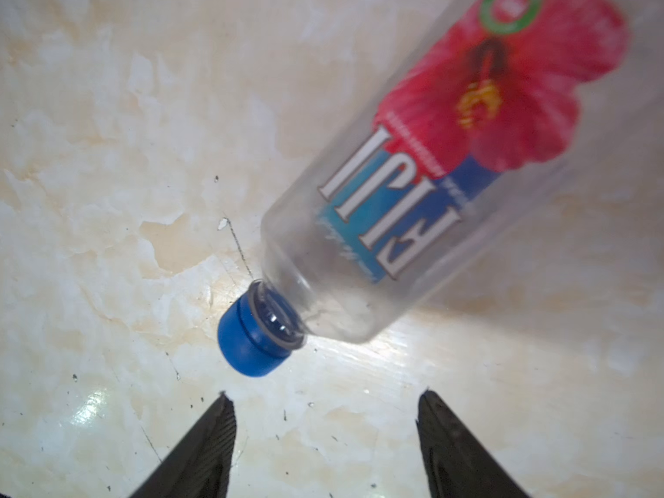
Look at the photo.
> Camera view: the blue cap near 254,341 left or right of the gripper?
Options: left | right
left
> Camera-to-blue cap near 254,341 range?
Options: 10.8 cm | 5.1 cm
10.8 cm
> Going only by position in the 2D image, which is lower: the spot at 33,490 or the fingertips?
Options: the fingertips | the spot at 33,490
the spot at 33,490
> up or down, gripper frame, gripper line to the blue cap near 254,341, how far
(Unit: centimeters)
0.8 cm up
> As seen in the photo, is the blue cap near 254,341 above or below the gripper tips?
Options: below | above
above
